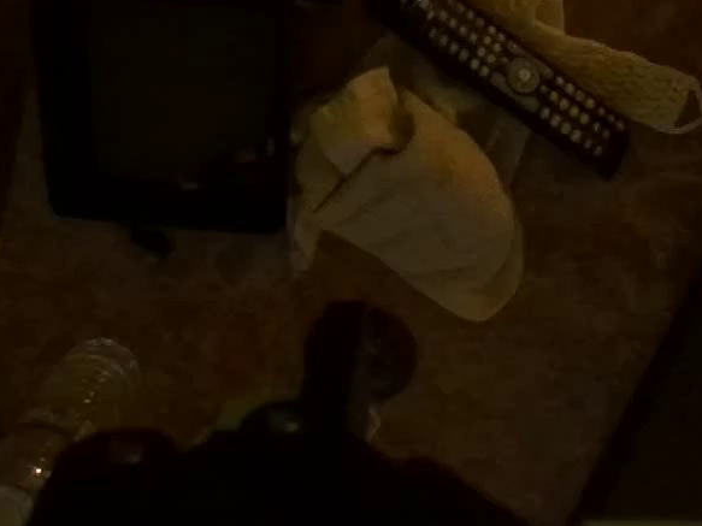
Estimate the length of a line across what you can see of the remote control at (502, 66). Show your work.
Physical span ≈ 4.2 cm
Endpoints: (482, 93), (520, 43)
Span in pixels = √((520 - 482)² + (93 - 43)²) = 63 px
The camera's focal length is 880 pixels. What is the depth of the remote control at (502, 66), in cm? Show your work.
Distance from the camera = focal length × physical span / span in pixels = 880 × 4.2 / 63 = 58.7 cm
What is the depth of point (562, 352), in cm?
73.7
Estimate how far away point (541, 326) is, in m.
0.728
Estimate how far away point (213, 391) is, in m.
0.759
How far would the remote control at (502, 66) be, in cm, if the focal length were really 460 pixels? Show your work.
Distance from the camera = focal length × physical span / span in pixels = 460 × 4.2 / 63 = 30.7 cm
